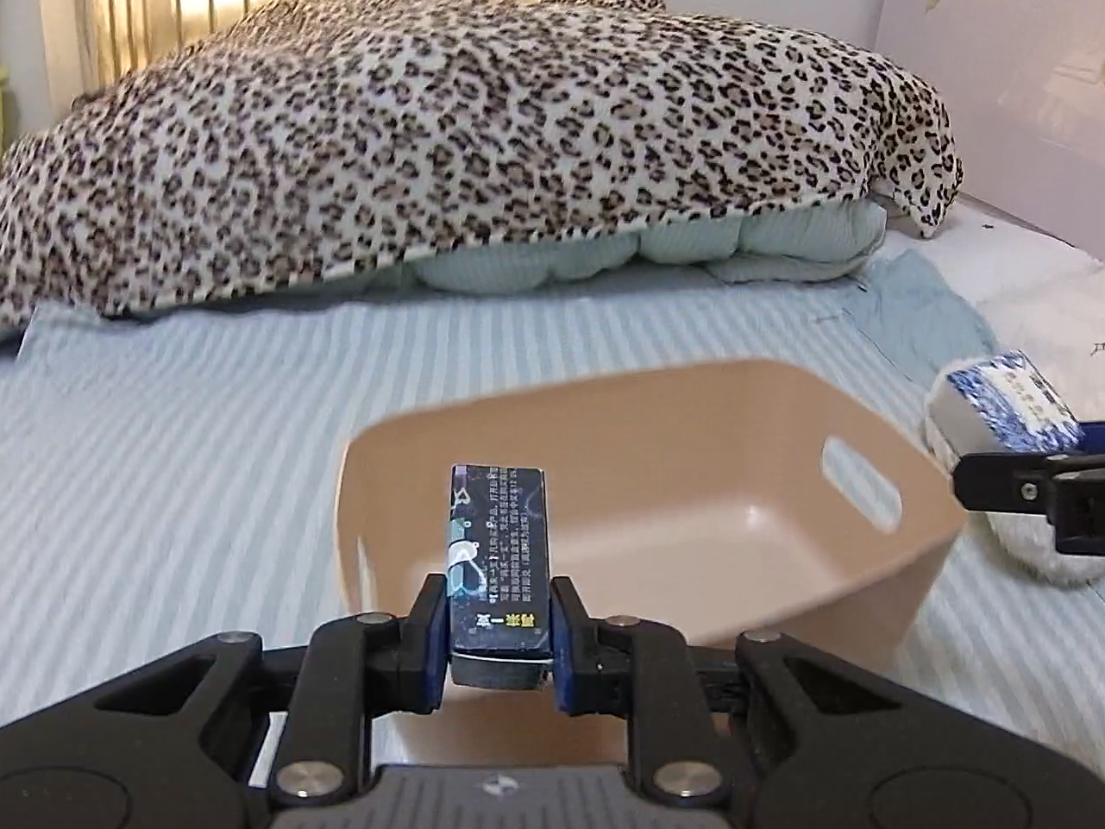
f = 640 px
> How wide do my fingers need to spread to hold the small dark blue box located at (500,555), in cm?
2.2 cm.
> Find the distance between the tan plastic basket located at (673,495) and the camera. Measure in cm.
42.6 cm.
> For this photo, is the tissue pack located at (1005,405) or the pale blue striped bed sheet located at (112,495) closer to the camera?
The tissue pack.
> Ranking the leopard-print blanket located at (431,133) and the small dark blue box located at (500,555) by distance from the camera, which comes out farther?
The leopard-print blanket.
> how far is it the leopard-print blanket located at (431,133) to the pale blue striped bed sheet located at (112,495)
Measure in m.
0.508 m.
